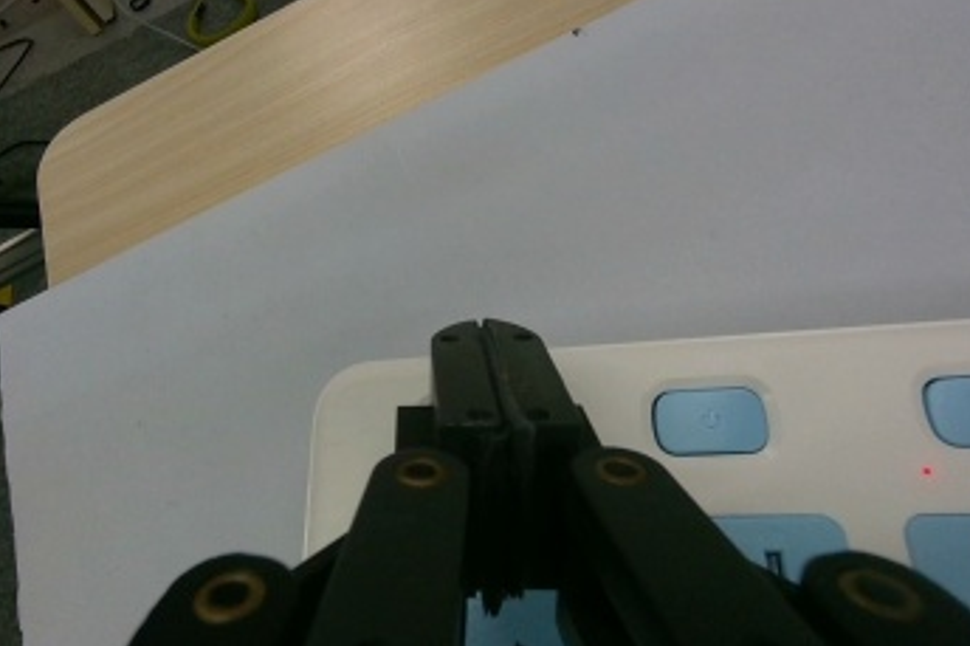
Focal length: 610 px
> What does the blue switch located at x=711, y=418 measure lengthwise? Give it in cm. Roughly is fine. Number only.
2
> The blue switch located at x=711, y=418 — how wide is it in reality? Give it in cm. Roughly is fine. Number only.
1
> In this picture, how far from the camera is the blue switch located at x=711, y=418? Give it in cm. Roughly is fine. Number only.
10
